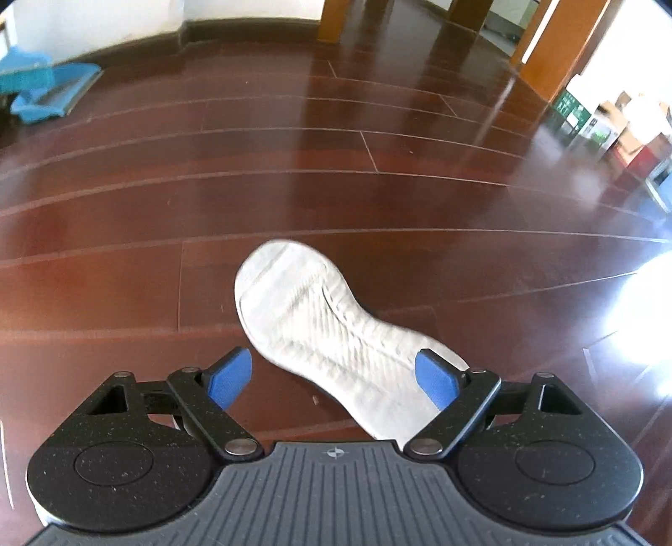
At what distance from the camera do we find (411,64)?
72.8 cm

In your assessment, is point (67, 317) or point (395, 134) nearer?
point (67, 317)

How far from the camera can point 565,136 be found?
0.763 m

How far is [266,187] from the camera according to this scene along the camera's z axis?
380mm

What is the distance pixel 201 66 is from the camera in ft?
1.754

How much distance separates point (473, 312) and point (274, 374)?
232mm

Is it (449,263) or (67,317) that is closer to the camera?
(67,317)

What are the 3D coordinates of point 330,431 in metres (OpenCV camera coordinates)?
(-0.006, 0.131, 0.257)

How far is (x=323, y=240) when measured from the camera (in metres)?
0.358

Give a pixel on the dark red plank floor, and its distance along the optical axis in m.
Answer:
(294,181), 0.392 m

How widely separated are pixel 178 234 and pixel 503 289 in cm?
40.6

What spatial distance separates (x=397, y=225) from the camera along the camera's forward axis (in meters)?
0.388

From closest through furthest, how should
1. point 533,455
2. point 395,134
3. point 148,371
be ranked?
1. point 533,455
2. point 148,371
3. point 395,134

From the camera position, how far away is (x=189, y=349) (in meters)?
0.269

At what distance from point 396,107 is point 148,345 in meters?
0.588

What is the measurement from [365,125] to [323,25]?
481 mm

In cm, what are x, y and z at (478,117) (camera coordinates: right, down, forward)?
(33.8, -39.4, 62.4)

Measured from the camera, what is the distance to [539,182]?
1.753ft
